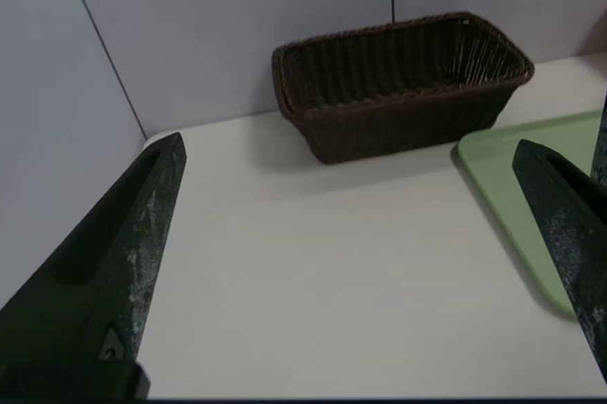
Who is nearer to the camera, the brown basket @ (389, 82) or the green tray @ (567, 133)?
The green tray
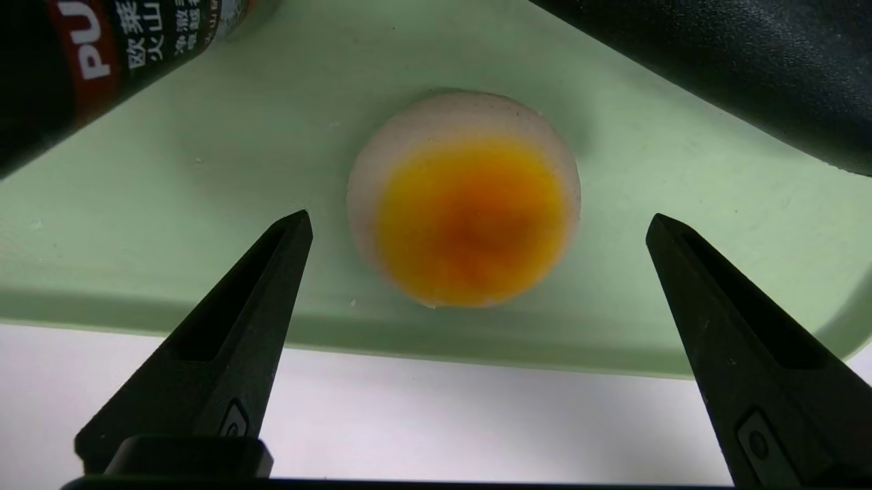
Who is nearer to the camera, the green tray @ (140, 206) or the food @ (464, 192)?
The food
